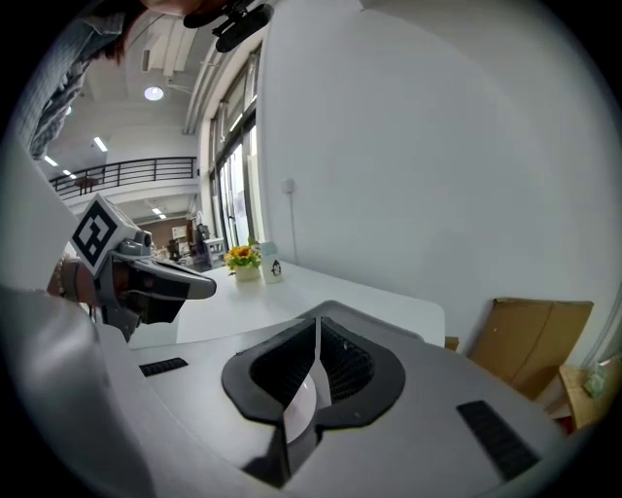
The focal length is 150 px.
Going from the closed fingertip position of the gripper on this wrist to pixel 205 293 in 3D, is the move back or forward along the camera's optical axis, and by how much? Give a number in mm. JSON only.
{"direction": "forward", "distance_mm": 45}

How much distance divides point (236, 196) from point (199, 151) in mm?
2761

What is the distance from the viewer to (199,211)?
331.0 cm

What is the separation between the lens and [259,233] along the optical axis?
205.3cm

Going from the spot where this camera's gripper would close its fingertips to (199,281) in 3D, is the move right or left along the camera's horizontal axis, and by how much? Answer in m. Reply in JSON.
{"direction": "left", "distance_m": 0.135}

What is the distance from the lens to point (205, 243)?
3.065 m

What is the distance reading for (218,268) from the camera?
89.1cm

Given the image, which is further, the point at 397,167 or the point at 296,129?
the point at 296,129

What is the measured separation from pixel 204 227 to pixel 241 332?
4.064 metres

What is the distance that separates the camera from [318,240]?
2.747 ft

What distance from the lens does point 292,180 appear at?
0.889 metres

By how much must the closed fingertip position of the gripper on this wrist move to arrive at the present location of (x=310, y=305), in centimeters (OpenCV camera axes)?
(-1.3, 12.9, 32.7)

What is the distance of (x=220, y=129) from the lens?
261.0 cm

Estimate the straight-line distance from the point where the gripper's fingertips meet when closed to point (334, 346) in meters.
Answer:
0.032

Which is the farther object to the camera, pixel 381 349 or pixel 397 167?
pixel 397 167

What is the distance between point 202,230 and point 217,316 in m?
3.883

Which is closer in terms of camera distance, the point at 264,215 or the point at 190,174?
the point at 264,215

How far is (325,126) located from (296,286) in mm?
796

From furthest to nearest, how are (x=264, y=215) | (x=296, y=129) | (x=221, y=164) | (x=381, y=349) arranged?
(x=221, y=164) > (x=264, y=215) > (x=296, y=129) > (x=381, y=349)

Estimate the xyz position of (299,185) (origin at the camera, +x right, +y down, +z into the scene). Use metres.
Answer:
(-0.105, -0.375, 0.852)

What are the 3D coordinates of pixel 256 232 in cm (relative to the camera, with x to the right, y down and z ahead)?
(-90.3, -20.5, 207.5)

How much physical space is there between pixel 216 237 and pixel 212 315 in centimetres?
406.8

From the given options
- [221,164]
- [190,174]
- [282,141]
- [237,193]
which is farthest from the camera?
[190,174]

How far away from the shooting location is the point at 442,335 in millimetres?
231

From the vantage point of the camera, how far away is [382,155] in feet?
1.669

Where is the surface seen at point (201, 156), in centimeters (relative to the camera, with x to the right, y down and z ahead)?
(-325.9, -256.1, 311.9)

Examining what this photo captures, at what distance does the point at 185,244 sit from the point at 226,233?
2280 millimetres
